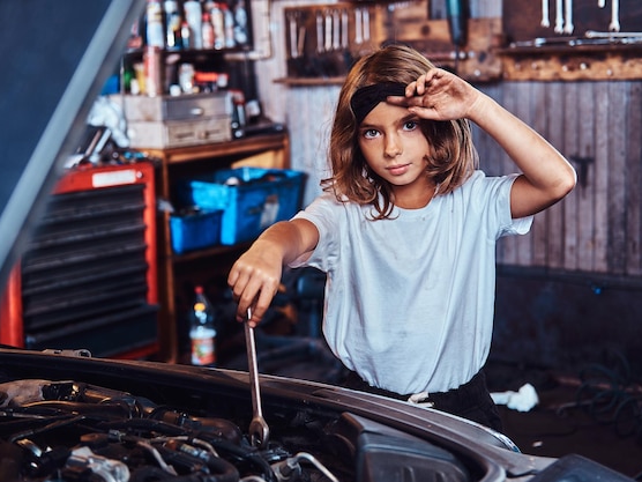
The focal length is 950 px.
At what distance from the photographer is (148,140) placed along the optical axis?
461cm

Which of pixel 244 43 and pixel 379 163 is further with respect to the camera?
pixel 244 43

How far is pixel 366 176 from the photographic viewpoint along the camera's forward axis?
2124 mm

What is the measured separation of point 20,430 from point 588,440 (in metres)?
2.83

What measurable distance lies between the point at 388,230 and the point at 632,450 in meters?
2.06

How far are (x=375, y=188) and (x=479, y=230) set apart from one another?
9.6 inches

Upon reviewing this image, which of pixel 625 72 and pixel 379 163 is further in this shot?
pixel 625 72

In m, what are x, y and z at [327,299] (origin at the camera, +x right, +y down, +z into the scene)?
(0.01, 0.13, 2.11)

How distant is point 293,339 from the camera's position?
4734 mm

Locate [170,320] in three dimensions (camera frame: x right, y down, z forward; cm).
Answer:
(-74, 39, 464)

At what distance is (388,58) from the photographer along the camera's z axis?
6.60ft

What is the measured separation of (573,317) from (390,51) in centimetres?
276

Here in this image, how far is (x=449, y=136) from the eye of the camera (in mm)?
2019

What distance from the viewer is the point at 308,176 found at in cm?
529

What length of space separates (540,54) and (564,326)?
4.20ft

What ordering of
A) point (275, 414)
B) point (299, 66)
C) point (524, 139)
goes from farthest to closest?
point (299, 66)
point (524, 139)
point (275, 414)

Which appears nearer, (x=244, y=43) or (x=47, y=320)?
(x=47, y=320)

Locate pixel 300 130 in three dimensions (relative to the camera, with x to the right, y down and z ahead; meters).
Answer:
(-0.11, -0.62, 5.28)

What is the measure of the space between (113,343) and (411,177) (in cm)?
263

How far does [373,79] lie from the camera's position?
6.50 ft

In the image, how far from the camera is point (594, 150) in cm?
436

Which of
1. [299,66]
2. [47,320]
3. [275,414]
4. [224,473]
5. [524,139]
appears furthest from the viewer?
[299,66]

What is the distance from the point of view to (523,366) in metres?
4.62
